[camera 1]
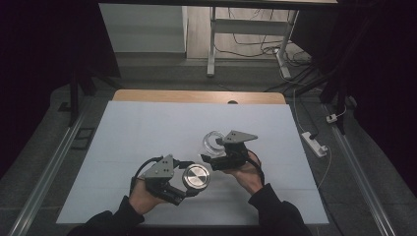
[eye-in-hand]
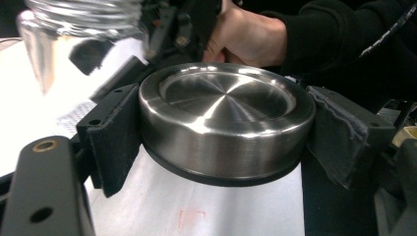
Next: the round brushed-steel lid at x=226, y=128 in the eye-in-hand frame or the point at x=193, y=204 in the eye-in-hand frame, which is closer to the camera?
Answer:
When the round brushed-steel lid at x=226, y=128 in the eye-in-hand frame and the point at x=193, y=204 in the eye-in-hand frame are compared by distance to the camera, the closer is the round brushed-steel lid at x=226, y=128 in the eye-in-hand frame.
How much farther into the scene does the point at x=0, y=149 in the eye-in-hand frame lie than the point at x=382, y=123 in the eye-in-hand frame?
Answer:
The depth of the point at x=0, y=149 in the eye-in-hand frame minus the depth of the point at x=382, y=123 in the eye-in-hand frame comes out to 18.2 cm.
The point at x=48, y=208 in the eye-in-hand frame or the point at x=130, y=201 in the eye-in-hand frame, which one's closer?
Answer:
In the comparison between the point at x=130, y=201 in the eye-in-hand frame and the point at x=48, y=208 in the eye-in-hand frame, the closer to the camera is the point at x=48, y=208 in the eye-in-hand frame.
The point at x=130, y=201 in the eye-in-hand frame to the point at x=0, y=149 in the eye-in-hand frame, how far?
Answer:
From the point at x=130, y=201 in the eye-in-hand frame to the point at x=0, y=149 in the eye-in-hand frame it is 18.0 cm.
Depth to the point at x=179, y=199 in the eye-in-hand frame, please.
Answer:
In camera coordinates, the point at x=179, y=199 in the eye-in-hand frame has a depth of 21.5 cm.
